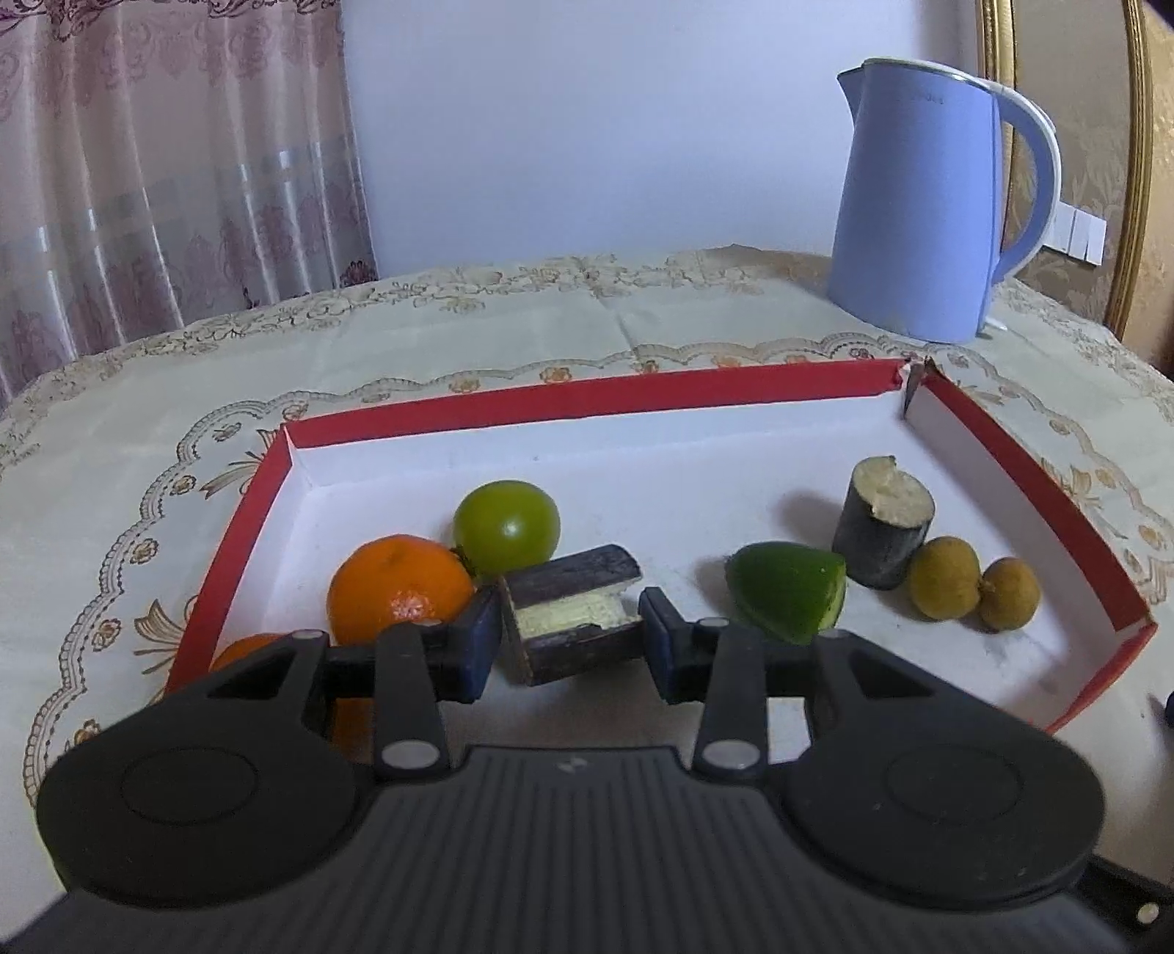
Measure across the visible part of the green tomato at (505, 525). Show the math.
Real size ≈ 3.4 cm
Opposite edges: (455, 539), (557, 511)
Size in pixels = √((557 - 455)² + (539 - 511)²) = 106 px
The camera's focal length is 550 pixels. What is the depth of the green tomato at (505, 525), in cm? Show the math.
Depth = focal length · real size / size in pixels = 550 · 3.4 / 106 = 17.6 cm
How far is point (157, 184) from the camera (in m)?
0.585
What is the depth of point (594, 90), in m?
0.844
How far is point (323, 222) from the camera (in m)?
1.035
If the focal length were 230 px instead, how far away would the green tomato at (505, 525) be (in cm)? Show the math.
Depth = focal length · real size / size in pixels = 230 · 3.4 / 106 = 7.4 cm
